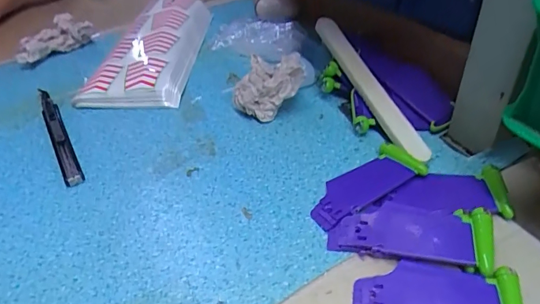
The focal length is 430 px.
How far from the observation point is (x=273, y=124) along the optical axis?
387 millimetres

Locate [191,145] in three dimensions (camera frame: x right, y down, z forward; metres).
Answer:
(-0.067, -0.005, 0.368)

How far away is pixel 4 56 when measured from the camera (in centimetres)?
49.3

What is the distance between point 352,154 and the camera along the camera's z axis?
354 millimetres

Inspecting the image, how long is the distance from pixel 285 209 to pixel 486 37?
0.183m

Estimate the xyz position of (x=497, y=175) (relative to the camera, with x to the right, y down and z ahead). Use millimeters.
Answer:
(163, 17, 313)

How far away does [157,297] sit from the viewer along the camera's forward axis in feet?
0.868

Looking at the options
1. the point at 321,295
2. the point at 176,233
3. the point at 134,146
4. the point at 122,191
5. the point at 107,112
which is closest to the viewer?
the point at 321,295

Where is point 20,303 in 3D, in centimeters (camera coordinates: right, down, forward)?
(-15.4, 9.3, 26.6)

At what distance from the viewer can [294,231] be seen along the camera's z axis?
29.7cm

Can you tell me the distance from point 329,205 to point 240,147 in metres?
0.098

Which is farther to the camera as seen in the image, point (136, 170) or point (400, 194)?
point (136, 170)

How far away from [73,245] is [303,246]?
157 mm

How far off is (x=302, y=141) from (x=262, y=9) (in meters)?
0.251

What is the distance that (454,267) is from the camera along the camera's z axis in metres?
0.262

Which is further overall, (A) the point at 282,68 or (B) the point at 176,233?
(A) the point at 282,68

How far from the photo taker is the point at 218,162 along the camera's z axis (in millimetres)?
352

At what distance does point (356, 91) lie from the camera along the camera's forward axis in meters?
0.375

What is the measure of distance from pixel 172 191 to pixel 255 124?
10.1 centimetres

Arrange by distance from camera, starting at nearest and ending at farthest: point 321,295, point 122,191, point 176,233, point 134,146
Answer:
point 321,295
point 176,233
point 122,191
point 134,146

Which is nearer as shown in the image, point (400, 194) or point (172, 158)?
point (400, 194)

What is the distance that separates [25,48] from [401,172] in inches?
16.80

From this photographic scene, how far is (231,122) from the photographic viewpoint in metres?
0.394
